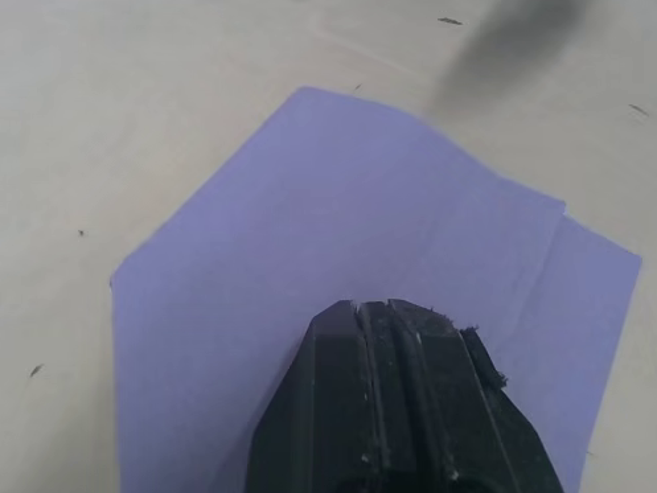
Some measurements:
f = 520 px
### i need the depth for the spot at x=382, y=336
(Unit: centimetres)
7.4 cm.

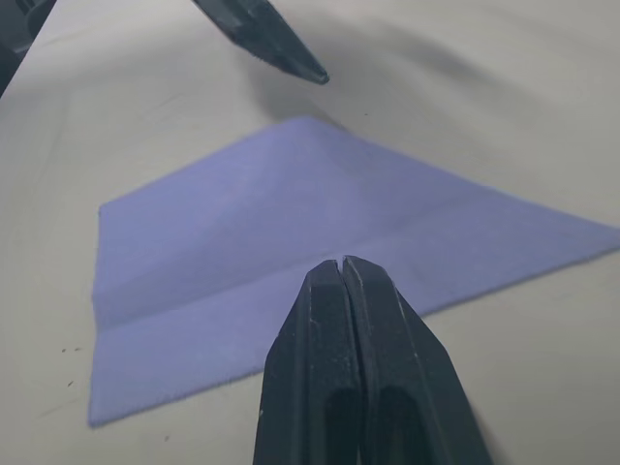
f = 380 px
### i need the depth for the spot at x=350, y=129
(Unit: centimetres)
16.5 cm.

